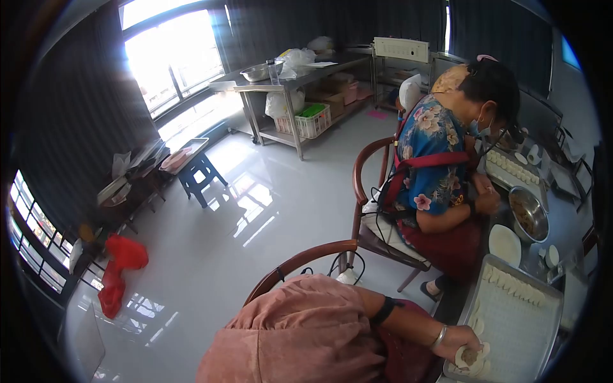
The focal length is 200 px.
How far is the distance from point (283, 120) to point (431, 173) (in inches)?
64.01

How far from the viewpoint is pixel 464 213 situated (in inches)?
18.75

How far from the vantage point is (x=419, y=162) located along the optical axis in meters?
0.45

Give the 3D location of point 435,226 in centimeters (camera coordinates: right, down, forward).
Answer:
(38.4, 11.0, 49.6)

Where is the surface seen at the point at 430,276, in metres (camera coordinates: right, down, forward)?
(0.800, 0.563, 1.009)

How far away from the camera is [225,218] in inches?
70.87

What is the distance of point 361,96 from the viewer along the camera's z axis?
240.1 cm

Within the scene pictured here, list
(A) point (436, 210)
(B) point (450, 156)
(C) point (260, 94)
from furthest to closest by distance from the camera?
(C) point (260, 94), (A) point (436, 210), (B) point (450, 156)

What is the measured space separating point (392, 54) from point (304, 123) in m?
1.37

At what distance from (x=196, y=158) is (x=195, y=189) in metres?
0.29

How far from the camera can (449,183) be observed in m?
0.42

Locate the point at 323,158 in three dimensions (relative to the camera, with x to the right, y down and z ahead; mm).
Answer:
(160, -327, 2026)

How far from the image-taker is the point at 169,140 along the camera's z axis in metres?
2.92

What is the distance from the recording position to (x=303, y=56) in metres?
1.77

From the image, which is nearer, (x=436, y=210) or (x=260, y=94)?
(x=436, y=210)

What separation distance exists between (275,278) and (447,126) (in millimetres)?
571

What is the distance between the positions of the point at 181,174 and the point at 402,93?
1.91 meters

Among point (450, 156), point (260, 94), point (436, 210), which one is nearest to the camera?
point (450, 156)

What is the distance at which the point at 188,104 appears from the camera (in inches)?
77.56

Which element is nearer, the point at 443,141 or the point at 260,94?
the point at 443,141

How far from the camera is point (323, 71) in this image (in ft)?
6.88

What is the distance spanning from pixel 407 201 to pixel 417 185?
0.10 metres
